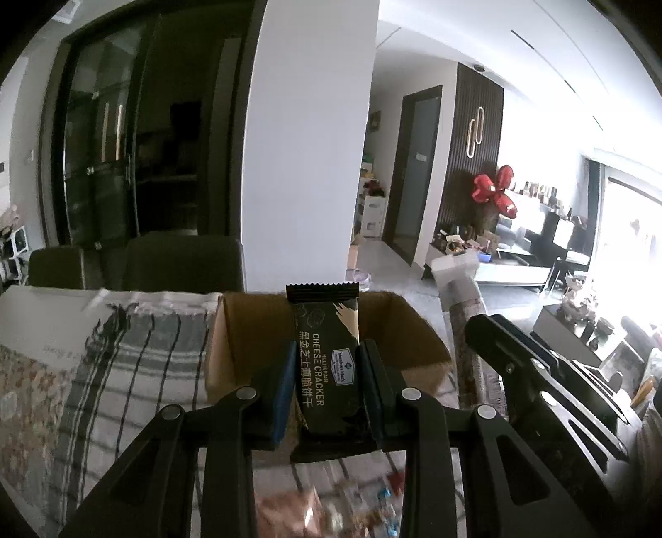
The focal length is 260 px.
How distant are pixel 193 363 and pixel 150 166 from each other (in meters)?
3.259

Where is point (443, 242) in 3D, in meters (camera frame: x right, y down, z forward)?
(1.037, -0.253, 2.187)

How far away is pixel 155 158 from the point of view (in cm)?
241.1

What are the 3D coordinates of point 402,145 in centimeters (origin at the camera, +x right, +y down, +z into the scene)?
(94.5, -165.3, 302.6)

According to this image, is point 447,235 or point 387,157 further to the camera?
point 387,157

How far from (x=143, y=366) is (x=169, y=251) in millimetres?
340

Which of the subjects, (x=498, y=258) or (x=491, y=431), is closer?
(x=491, y=431)

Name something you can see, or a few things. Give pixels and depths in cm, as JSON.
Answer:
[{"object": "checked tablecloth", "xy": [136, 373], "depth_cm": 30.1}, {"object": "dark green cheese cracker packet", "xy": [326, 360], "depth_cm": 11.6}, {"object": "open cardboard box", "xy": [418, 336], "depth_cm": 28.6}]

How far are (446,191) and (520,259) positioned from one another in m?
1.337

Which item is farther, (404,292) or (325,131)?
(404,292)

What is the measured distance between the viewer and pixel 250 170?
3.725ft

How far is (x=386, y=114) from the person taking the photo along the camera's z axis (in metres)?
3.306

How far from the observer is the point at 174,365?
13.38 inches

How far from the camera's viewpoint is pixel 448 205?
2.263 metres

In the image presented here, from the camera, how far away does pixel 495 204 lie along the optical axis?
2.086 meters

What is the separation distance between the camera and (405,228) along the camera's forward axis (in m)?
3.074

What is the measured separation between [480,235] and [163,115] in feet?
12.794

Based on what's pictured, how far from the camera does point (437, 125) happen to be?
2234 mm
